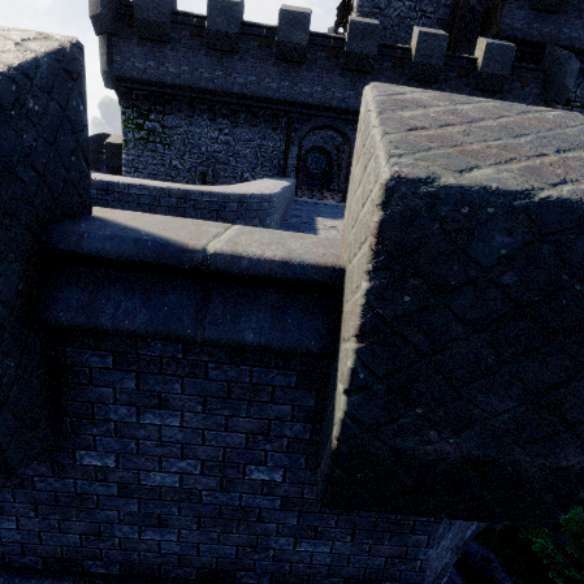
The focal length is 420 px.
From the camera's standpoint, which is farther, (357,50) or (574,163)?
(357,50)

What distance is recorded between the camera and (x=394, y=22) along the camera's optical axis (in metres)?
23.3

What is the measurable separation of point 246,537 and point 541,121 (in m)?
3.25

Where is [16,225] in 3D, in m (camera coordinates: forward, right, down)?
(2.09, -1.31, -0.31)

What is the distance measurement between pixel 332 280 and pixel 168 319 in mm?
914

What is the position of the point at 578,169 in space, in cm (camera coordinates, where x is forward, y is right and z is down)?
(177, 124, -52)

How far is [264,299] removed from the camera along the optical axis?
2348 millimetres

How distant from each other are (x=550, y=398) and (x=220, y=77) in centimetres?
2104

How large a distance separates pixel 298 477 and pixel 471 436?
4.43 ft

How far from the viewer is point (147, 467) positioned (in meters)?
2.74

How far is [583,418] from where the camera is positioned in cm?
176

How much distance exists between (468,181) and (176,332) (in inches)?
63.1

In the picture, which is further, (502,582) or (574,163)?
(502,582)

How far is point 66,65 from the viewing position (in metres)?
2.41

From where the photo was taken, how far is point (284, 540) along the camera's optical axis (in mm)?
2891

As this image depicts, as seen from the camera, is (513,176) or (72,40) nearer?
(513,176)

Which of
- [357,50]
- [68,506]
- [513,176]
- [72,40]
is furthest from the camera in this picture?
[357,50]

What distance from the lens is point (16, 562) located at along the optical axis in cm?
299

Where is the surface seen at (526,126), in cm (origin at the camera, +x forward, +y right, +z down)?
(218, 123, -86)

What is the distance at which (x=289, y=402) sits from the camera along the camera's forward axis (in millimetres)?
2579

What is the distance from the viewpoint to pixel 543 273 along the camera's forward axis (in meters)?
1.60

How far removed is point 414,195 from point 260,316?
111 centimetres

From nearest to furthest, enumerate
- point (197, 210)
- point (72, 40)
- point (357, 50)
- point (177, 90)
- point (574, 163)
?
point (574, 163) → point (72, 40) → point (197, 210) → point (357, 50) → point (177, 90)
